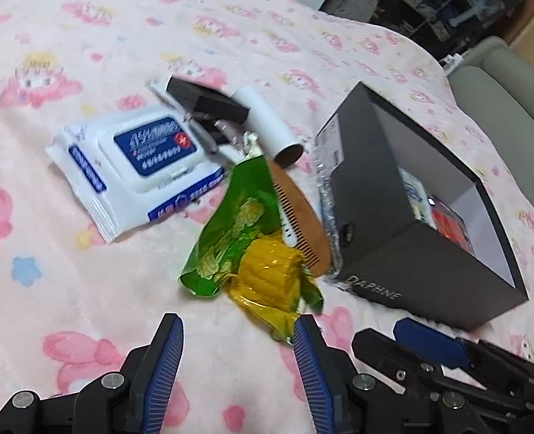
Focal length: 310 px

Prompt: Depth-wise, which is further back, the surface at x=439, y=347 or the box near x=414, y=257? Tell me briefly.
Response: Looks like the box near x=414, y=257.

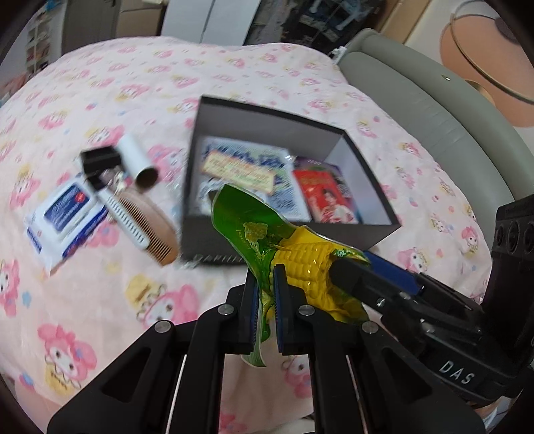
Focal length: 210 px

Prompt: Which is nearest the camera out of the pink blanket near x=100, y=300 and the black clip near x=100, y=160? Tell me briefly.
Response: It looks like the pink blanket is nearer.

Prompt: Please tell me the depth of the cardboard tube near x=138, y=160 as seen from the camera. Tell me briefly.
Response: The depth is 0.240 m.

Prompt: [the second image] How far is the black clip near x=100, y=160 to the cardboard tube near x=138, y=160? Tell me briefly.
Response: About 0.066 m apart.

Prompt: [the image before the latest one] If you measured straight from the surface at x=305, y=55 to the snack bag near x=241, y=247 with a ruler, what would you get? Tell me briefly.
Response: Around 0.526 m, point to point.

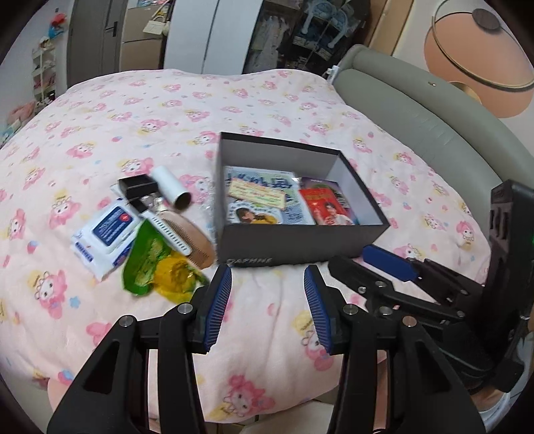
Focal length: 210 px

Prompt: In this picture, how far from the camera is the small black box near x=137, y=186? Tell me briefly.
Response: Looks like 0.308 m.

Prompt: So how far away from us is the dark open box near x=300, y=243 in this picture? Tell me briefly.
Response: The depth is 0.297 m.

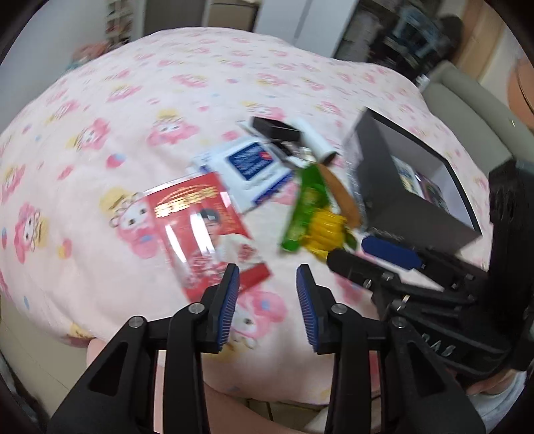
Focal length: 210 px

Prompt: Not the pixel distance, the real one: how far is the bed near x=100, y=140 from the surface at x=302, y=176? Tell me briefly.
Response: The distance is about 0.314 m.

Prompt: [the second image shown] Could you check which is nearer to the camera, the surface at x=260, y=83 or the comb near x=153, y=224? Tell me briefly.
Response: The comb near x=153, y=224 is in front.

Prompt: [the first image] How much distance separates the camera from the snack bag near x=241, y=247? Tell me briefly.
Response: I'd estimate 0.224 m.

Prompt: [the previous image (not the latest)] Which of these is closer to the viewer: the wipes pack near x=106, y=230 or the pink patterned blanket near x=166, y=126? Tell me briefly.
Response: The wipes pack.

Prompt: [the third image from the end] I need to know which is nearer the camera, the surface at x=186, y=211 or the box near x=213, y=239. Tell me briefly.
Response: the surface at x=186, y=211

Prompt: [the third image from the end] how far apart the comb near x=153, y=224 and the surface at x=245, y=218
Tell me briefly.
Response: Roughly 0.162 m in a straight line.

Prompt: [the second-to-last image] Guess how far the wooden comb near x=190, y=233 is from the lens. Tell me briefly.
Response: Around 0.309 m.

